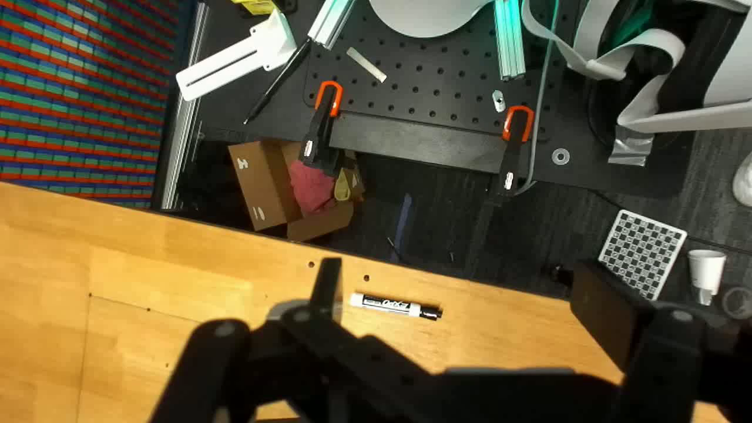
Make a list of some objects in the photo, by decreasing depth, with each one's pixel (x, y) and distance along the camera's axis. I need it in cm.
- red cloth: [312, 189]; 157.0 cm
- brown cardboard box: [261, 167]; 146.1 cm
- black and white checkerboard: [641, 251]; 140.2 cm
- white paper cup: [706, 267]; 131.8 cm
- black pen: [302, 50]; 57.3 cm
- white plastic bracket: [271, 43]; 57.1 cm
- orange and black clamp: [315, 152]; 55.0 cm
- metal washer: [561, 156]; 51.7 cm
- orange and black clamp: [519, 120]; 50.2 cm

